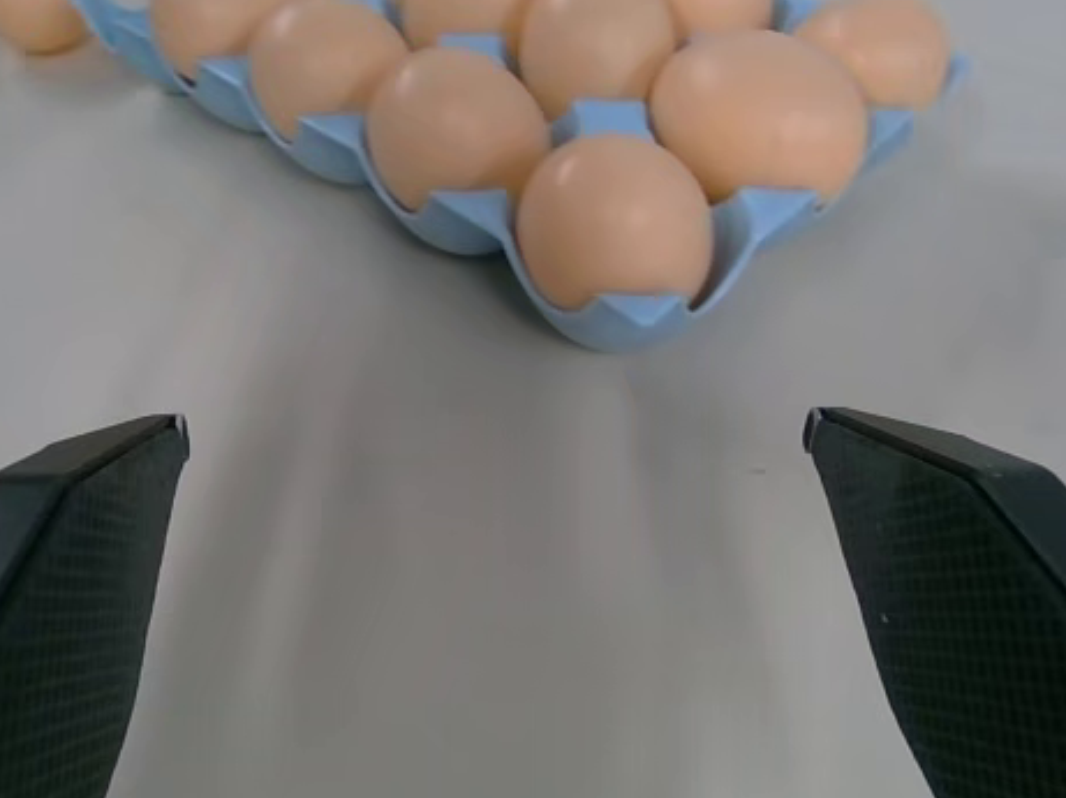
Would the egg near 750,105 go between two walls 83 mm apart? yes
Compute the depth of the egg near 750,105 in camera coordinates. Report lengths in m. 0.203
